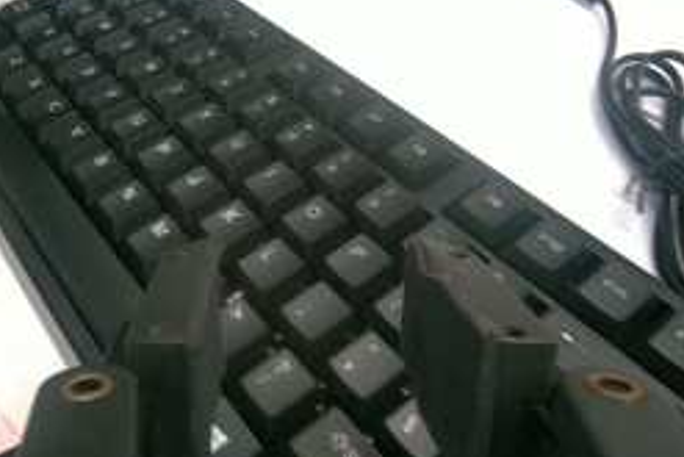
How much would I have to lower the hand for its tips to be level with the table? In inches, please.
2.3 in
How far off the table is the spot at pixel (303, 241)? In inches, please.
0.9 in
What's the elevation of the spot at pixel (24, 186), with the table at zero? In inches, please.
0.7 in
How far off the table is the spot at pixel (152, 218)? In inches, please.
0.7 in
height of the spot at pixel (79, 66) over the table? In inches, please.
0.8 in
